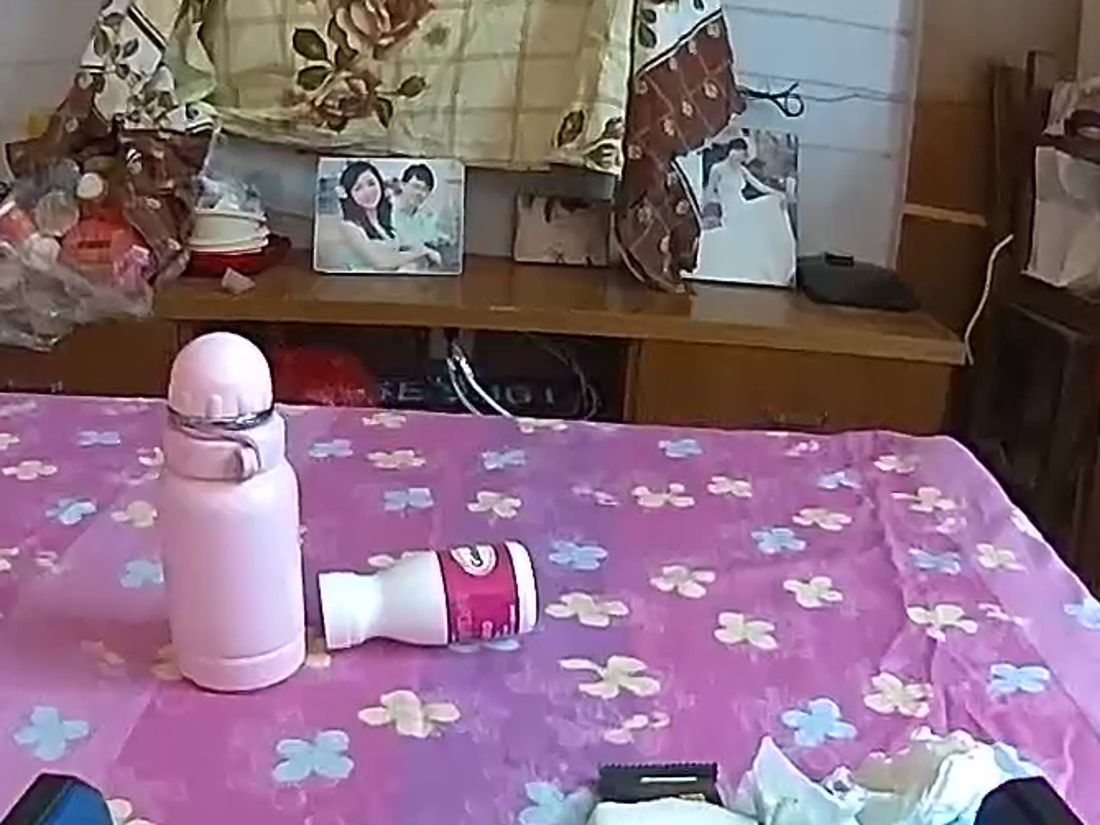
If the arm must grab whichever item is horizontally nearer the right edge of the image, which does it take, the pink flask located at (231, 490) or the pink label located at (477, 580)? the pink label
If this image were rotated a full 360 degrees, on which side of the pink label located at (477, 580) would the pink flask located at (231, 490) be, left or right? left
